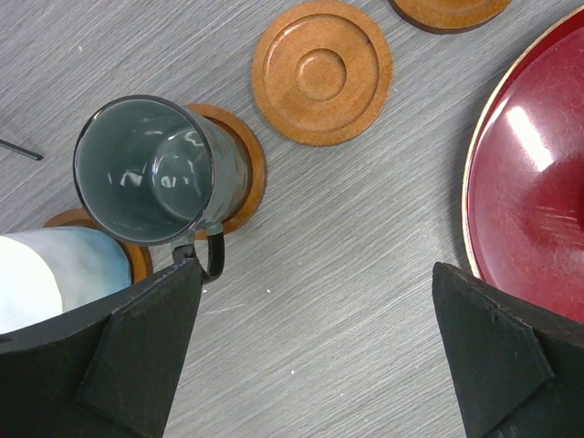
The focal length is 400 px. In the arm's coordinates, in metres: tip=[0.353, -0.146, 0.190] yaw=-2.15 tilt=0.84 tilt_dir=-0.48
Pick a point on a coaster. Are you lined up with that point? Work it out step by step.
Coaster: at (323, 58)
Spot straight below the gripper: (341, 236)
Offset right in the image ≈ -0.014 m
Offset up in the image ≈ 0.138 m
Image right, in the arm's axes = (cos(yaw), sin(yaw)) = (cos(-2.15), sin(-2.15)) = (-0.547, -0.837)
Image up, in the arm's axes = (-sin(yaw), cos(yaw)) = (0.837, -0.547)
Move = offset right · image right + offset up · image up = -0.014 · (-0.547, -0.837) + 0.138 · (0.837, -0.547) = (0.123, -0.064) m
Goal = tip + move = (0.353, -0.146) + (0.123, -0.064) = (0.476, -0.210) m
Distance to move = √(0.123² + (-0.064)²) = 0.139 m
Lined up (within 0.02 m)? 0.139 ≥ 0.02, so no
